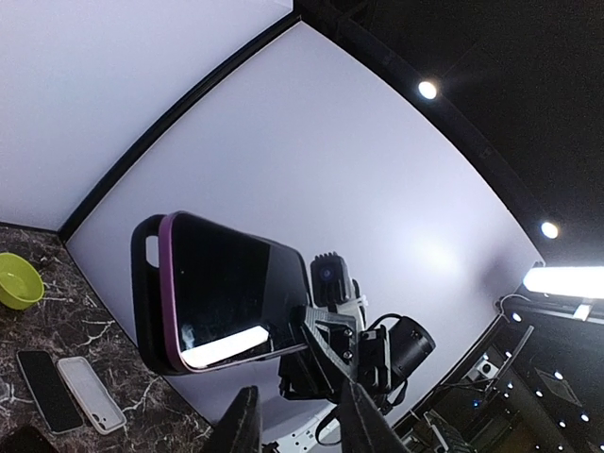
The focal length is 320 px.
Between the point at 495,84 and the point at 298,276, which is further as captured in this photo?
the point at 495,84

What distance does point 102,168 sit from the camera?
0.762m

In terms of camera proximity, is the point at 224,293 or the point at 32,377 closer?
the point at 224,293

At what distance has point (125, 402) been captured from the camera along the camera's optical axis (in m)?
0.495

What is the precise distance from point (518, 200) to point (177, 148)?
8.872 feet

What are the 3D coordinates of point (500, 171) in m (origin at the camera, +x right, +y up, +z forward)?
(1.760, 0.482, 2.351)

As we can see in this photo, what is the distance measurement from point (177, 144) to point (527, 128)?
2424mm

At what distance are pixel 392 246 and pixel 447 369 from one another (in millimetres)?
357

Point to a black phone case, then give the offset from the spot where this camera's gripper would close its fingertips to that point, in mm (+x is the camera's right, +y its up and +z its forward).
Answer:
(148, 293), offset (-64, 27, 33)

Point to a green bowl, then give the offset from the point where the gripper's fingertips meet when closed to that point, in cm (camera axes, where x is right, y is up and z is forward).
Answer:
[17, 280], offset (-52.3, -4.5, 35.6)

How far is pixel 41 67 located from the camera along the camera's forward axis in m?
0.401

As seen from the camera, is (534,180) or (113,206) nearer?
(113,206)

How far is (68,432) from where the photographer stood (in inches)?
13.08

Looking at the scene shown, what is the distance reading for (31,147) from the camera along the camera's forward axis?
0.506 meters

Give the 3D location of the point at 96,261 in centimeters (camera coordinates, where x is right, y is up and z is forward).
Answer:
(-55.2, -9.5, 78.8)

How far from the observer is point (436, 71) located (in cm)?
233.3

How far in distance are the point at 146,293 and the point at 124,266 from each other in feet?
2.532

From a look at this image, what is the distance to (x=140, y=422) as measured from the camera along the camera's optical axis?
0.484 m

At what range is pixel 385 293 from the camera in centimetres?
74.5
